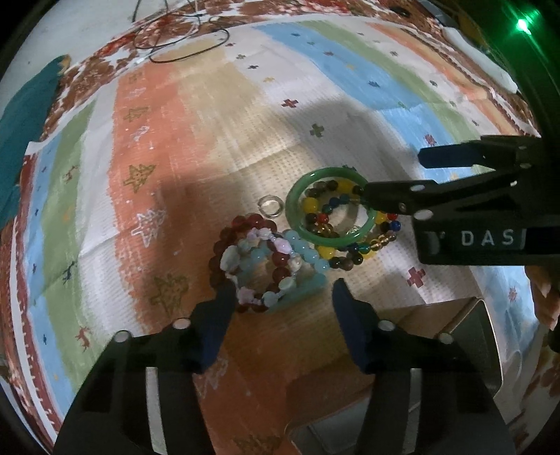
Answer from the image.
At what distance from the camera does point x=226, y=231 appear?
[A] 108 mm [B] 269 mm [C] 171 mm
[C] 171 mm
At what distance from the camera does point x=453, y=321 appear?
[A] 35 mm [B] 88 mm [C] 56 mm
[B] 88 mm
At what distance from the camera does point x=165, y=170 appear?
[A] 344 mm [B] 611 mm [C] 194 mm [D] 1086 mm
[C] 194 mm
At what distance from the camera does point x=258, y=97 appear?
[A] 350 mm [B] 228 mm
[B] 228 mm
At what distance from the camera does point x=328, y=202 appear?
[A] 114 mm [B] 184 mm
[B] 184 mm
At what distance from the camera does point x=439, y=203 appear?
[A] 48 mm [B] 70 mm
[B] 70 mm
